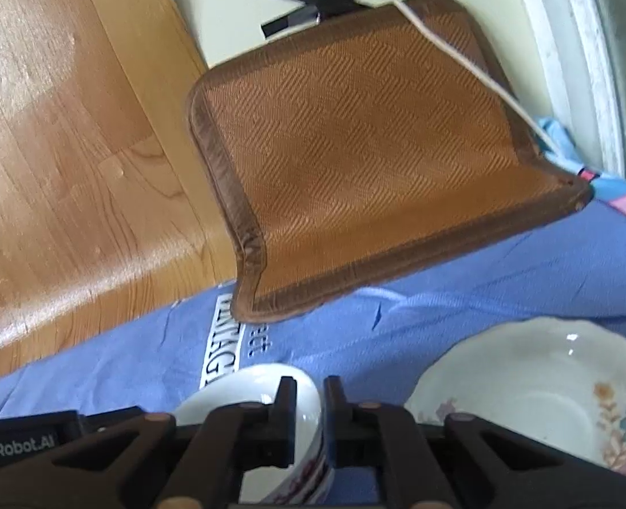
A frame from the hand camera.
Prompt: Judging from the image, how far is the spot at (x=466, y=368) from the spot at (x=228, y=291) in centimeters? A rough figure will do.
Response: 31 cm

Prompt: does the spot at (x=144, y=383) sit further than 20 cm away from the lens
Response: Yes

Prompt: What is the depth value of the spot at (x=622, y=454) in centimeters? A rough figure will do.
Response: 12 cm

